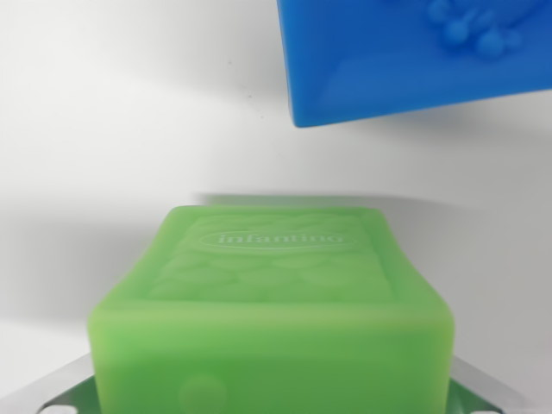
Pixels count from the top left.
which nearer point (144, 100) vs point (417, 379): point (417, 379)
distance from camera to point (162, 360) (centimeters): 7.1
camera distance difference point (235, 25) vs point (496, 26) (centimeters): 4.6
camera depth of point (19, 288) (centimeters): 13.0
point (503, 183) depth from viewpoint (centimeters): 12.0
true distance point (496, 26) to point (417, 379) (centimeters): 5.6
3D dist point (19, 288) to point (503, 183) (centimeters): 14.2
